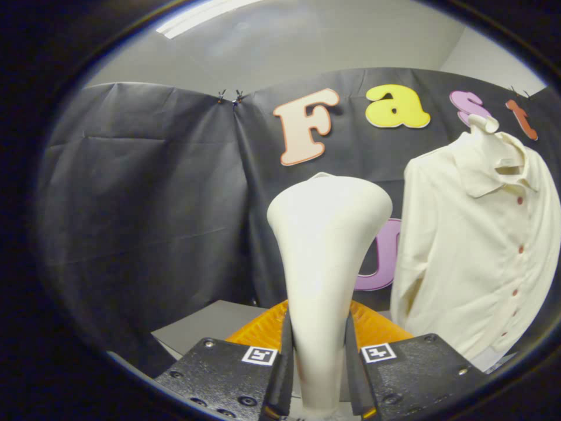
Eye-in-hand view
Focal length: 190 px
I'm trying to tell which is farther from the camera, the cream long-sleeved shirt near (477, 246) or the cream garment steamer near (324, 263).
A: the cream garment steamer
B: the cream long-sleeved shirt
B

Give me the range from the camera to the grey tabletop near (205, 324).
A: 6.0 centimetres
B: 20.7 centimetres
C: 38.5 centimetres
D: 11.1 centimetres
C

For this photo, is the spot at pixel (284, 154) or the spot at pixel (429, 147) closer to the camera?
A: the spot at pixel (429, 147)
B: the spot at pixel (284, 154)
A

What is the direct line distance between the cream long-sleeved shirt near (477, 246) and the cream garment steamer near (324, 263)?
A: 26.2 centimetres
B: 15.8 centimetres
A

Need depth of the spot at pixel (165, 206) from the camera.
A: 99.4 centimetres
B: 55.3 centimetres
B

